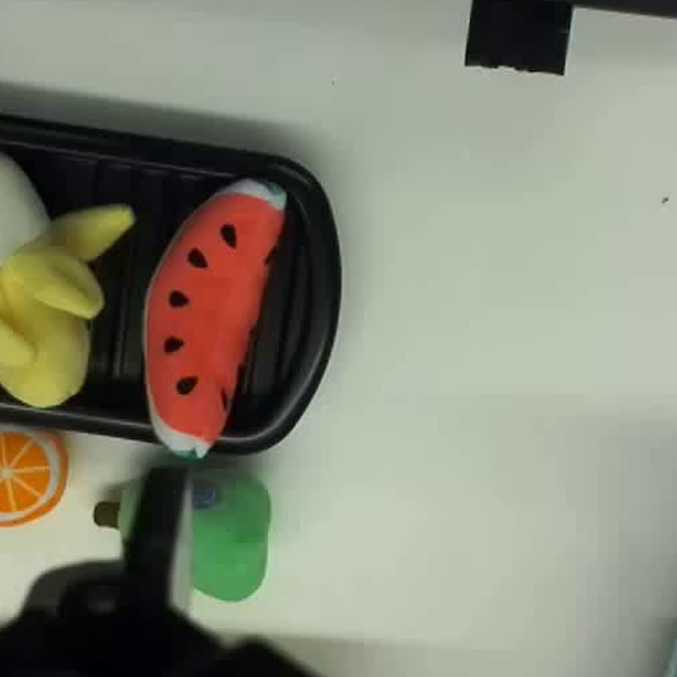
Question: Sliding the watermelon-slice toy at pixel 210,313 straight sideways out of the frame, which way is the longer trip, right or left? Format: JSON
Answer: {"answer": "right"}

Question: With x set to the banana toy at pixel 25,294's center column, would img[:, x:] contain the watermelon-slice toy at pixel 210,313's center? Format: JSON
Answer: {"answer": "yes"}

